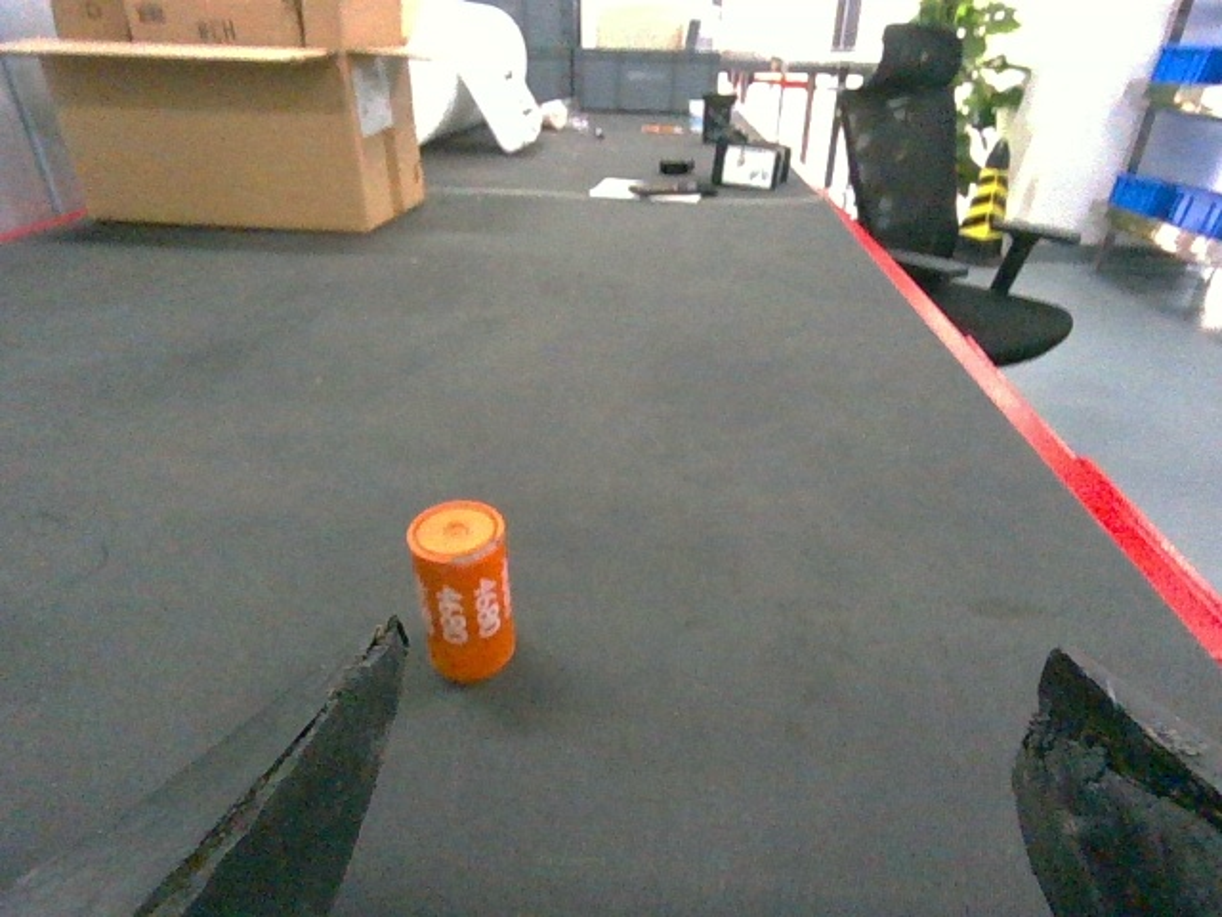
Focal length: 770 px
Could you work out the distance between the red border strip and the orange cap, in centimetres? Leave out the unit.
47.7
Not the length, the width: how wide is the orange cap, in centimetres? Leave out the unit.
4.2
How far does the red border strip lie from the point of view of this shot, in centimetres? Leave out the unit.
58.4
